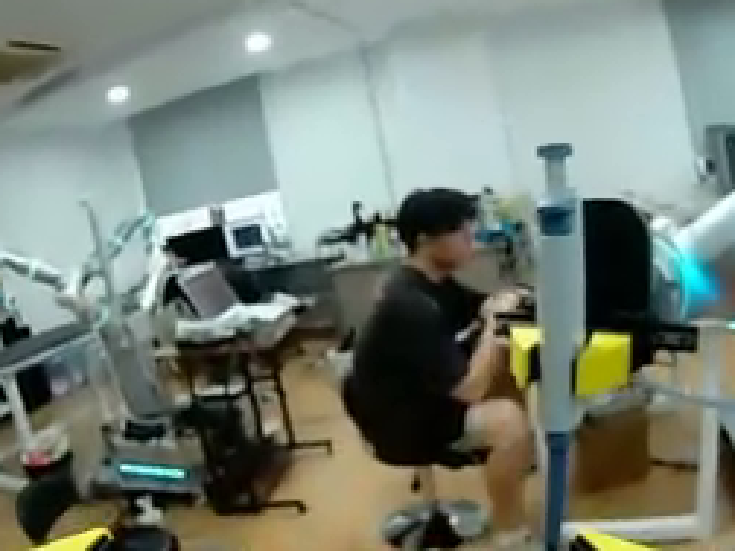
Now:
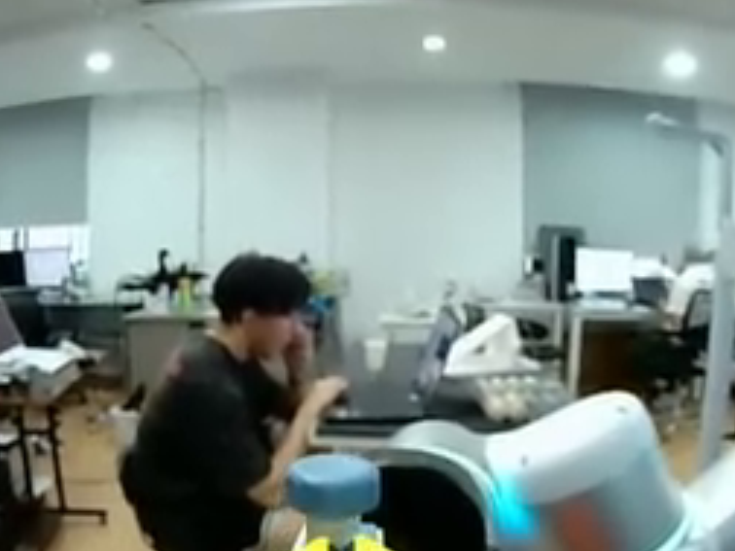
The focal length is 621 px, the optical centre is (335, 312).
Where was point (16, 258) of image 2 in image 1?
[215, 233]
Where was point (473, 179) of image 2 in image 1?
[634, 90]
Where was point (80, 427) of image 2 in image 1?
[301, 374]
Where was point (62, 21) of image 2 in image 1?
[214, 15]
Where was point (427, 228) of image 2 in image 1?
[599, 145]
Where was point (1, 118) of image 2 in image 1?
[175, 109]
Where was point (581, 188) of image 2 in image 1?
out of view
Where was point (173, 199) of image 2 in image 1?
[356, 154]
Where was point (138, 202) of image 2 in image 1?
[322, 162]
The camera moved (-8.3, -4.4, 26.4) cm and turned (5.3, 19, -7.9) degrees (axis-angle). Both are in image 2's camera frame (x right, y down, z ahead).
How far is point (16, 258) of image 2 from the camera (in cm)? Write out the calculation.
In image 1: (215, 233)
Lens distortion: too large to triangulate
Depth ≈ 494.0 cm
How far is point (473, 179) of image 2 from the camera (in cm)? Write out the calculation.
In image 1: (634, 90)
Lens distortion: too large to triangulate
Depth ≈ 486.9 cm
